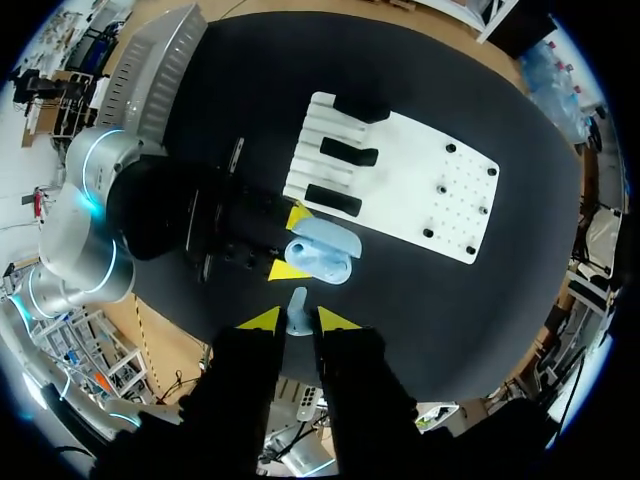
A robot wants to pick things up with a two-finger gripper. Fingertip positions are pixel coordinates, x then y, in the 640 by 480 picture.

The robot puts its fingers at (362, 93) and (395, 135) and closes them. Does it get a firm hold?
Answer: Yes

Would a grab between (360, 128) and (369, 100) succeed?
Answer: Yes

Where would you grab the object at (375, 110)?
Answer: [[355, 128], [365, 98]]

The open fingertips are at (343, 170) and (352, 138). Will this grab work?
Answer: Yes

